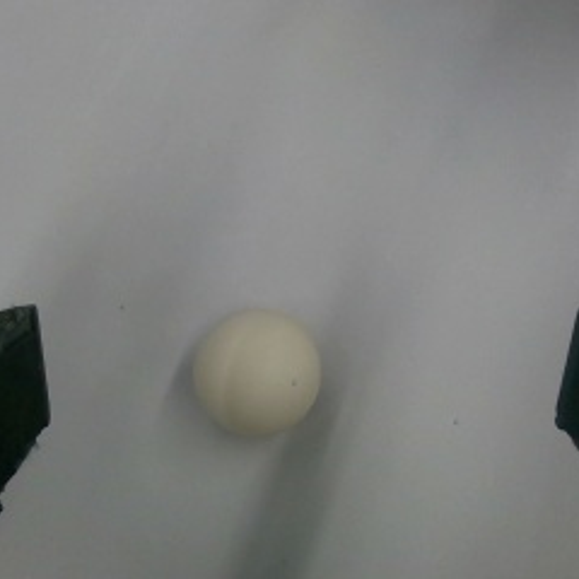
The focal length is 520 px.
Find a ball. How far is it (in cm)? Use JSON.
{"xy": [256, 370], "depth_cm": 14.7}
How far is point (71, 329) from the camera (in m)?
0.195
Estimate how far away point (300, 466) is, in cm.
17.5
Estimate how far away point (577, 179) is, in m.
0.200
